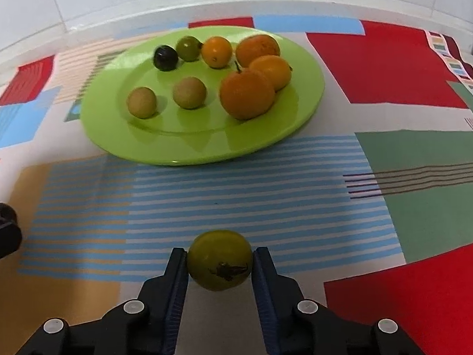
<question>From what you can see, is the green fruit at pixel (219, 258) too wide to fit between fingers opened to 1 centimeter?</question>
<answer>Yep</answer>
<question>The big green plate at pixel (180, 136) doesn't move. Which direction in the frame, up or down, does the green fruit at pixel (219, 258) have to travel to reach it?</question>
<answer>up</answer>
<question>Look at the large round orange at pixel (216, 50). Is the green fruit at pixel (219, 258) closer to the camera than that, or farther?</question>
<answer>closer</answer>
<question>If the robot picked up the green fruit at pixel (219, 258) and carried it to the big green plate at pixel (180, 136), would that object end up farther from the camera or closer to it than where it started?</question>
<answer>farther</answer>
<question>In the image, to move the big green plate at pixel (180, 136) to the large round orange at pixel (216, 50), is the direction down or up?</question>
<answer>up</answer>
